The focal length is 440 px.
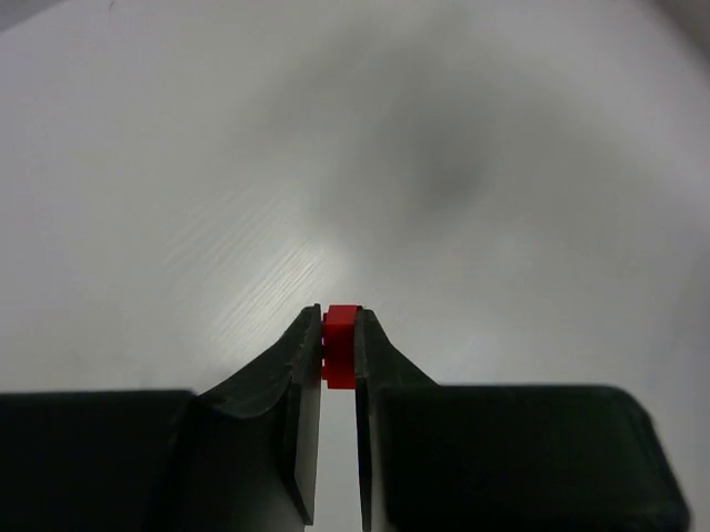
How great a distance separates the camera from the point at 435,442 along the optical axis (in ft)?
0.10

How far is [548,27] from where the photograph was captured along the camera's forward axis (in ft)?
1.59

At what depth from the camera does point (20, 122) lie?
0.26 meters

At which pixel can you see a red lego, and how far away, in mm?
(340, 352), 131 mm

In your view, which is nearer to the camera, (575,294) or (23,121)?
(23,121)

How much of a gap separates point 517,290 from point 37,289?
339 mm

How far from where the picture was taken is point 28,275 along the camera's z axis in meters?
0.24

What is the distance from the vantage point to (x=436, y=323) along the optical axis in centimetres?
33.0

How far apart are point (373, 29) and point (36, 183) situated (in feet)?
0.96

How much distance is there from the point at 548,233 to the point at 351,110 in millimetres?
210

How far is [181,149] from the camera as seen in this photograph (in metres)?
0.29

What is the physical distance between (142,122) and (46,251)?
0.10 m

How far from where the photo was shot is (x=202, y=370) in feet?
0.86

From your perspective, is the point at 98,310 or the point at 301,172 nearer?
the point at 98,310

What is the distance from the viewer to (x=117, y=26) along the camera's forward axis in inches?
11.77

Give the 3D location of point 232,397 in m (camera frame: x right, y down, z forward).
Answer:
(-0.021, 0.023, 0.076)

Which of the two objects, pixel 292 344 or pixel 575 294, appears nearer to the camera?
pixel 292 344

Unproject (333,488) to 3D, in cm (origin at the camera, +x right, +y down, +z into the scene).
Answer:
(-1.3, 13.9, 27.1)
